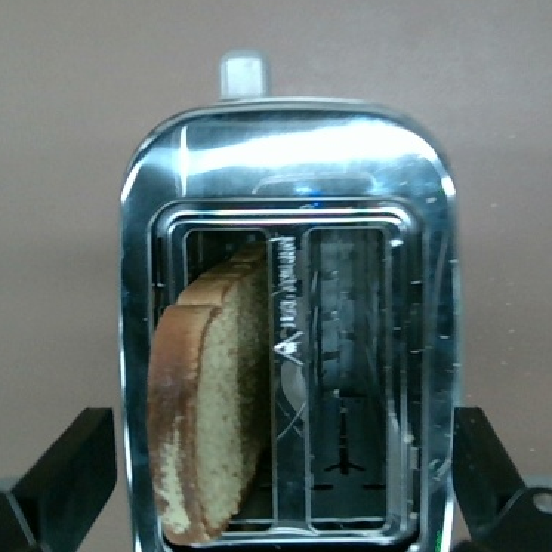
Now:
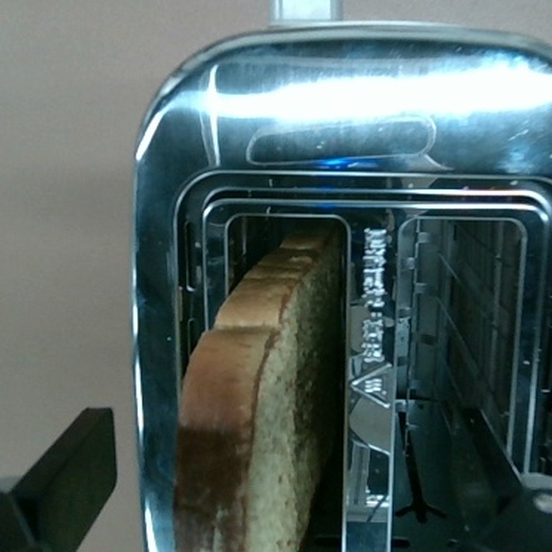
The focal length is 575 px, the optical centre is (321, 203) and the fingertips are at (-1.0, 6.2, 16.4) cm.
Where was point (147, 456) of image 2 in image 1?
[129, 409]
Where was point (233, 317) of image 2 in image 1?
[188, 299]
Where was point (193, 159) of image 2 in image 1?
[161, 192]
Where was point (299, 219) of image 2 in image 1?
[240, 237]
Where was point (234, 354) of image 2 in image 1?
[187, 317]
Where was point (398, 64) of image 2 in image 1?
[297, 125]
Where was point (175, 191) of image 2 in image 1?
[149, 215]
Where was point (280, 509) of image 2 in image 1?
[226, 441]
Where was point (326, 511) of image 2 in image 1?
[268, 469]
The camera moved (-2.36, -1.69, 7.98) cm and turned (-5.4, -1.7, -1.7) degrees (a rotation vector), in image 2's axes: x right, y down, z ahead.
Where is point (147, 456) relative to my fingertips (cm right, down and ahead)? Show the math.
Match in image 1: (129, 409)
Lens distortion: small
Without the rotation = (129, 409) rotated by (5.4, 1.7, 1.7) degrees = (148, 343)
Disparity in y = 343 - 456 = -113 px
Pixels from centre = 343 - 203 = 140 px
Depth = (focal length · move down - pixels from centre · move ahead) / disparity = (575 · (-1.69) - 140 · 7.98) / (-113) = (-971.75 - 1117.2) / (-113) = -2088.95 / (-113) = 18.5 cm
Right of the camera = (x - centre x) · depth / focal length = (147 - 321) · 18.5 / 575 = -5.6 cm
Down from the camera = (y - centre y) · depth / focal length = (456 - 203) · 18.5 / 575 = 8.1 cm
Offset = (right, down, depth) - fingertips = (-5.6, 8.1, 18.5) - (-1.0, 6.2, 16.4) = (-4.6, 1.9, 2.1) cm
If I closed now, would that point be between the fingertips? no
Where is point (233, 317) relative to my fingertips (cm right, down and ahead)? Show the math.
Match in image 1: (188, 299)
Lens distortion: small
Without the rotation = (188, 299) rotated by (5.4, 1.7, 1.7) degrees = (205, 240)
Disparity in y = 240 - 317 = -77 px
Pixels from centre = 240 - 203 = 37 px
Depth = (focal length · move down - pixels from centre · move ahead) / disparity = (575 · (-1.69) - 37 · 7.98) / (-77) = (-971.75 - 295.26) / (-77) = -1267.01 / (-77) = 16.5 cm
Right of the camera = (x - centre x) · depth / focal length = (233 - 321) · 16.5 / 575 = -2.5 cm
Down from the camera = (y - centre y) · depth / focal length = (317 - 203) · 16.5 / 575 = 3.3 cm
Offset = (right, down, depth) - fingertips = (-2.5, 3.3, 16.5) - (-1.0, 6.2, 16.4) = (-1.5, -2.9, 0.1) cm
If I closed now, would that point be between the fingertips? no
